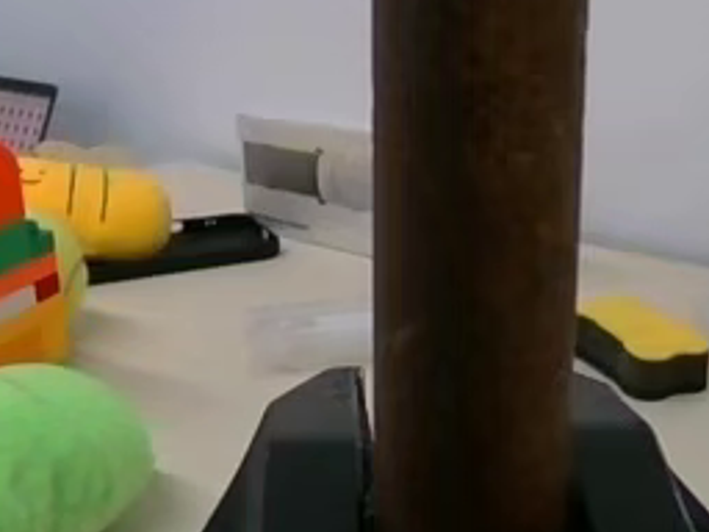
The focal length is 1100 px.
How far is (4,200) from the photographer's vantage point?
1.420 ft

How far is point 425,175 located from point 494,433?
1.6cm

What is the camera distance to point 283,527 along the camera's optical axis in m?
0.07

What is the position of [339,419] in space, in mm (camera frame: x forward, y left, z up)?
(78, 1, -11)

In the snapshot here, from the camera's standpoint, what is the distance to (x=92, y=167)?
2.078 ft

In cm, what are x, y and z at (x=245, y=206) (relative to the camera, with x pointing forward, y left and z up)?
(71.2, 7.1, 3.8)

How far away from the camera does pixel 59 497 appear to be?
0.31 metres

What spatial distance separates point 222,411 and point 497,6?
39.2 centimetres

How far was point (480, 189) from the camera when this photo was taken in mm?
61

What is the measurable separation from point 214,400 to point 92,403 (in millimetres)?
116

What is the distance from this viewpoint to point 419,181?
0.06 meters

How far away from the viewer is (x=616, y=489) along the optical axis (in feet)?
0.23

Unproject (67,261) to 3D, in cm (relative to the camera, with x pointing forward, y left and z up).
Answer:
(48.2, 12.8, 0.2)

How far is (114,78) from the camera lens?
88.7 centimetres

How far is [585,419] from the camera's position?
0.08m
